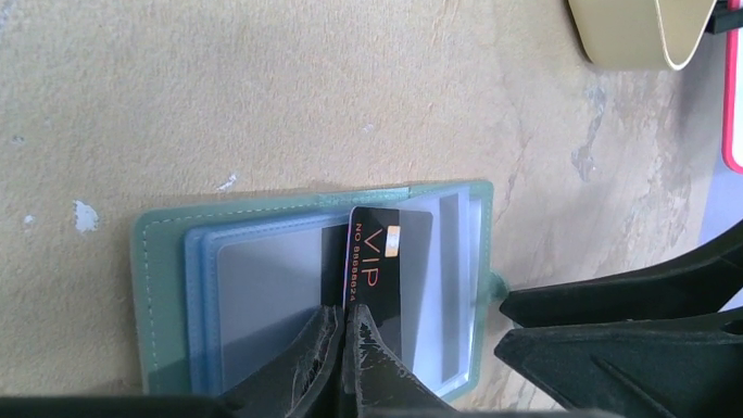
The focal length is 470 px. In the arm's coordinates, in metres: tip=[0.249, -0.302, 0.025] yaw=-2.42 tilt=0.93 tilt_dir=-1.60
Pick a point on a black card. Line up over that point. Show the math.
Black card: at (387, 269)
Where the gripper would land: (312, 302)
Offset right in the image: about 0.025 m
Offset up in the image: about 0.009 m
Image right, in the arm's axes = (cos(yaw), sin(yaw)) = (cos(-2.42), sin(-2.42)) = (-0.751, -0.661)
Image up, in the arm's axes = (-sin(yaw), cos(yaw)) = (0.661, -0.751)
Move = offset right * image right + offset up * image up = 0.025 * (-0.751, -0.661) + 0.009 * (0.661, -0.751) = (-0.013, -0.023) m
Target = tip + move = (0.249, -0.302) + (-0.013, -0.023) = (0.236, -0.325) m
Distance to move = sqrt((-0.013)^2 + (-0.023)^2) = 0.026 m
Lined up to begin with (within 0.02 m)? 0.026 >= 0.02, so no
